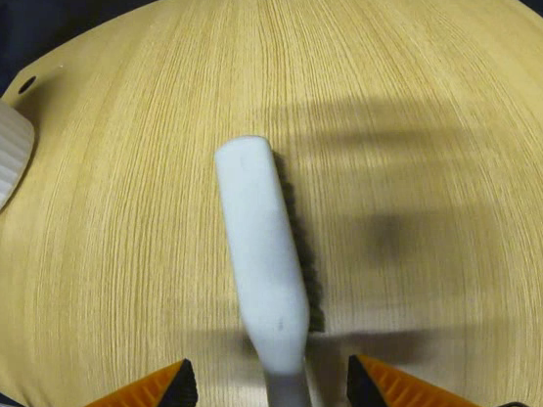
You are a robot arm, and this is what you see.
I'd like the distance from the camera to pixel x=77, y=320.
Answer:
202mm
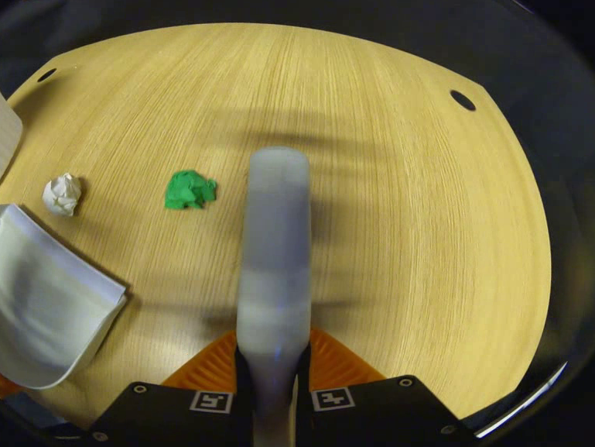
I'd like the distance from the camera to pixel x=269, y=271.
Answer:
113mm
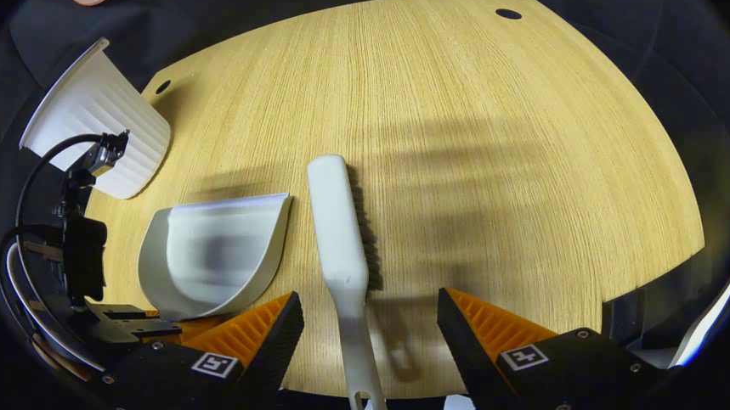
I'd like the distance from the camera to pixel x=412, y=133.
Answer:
261mm
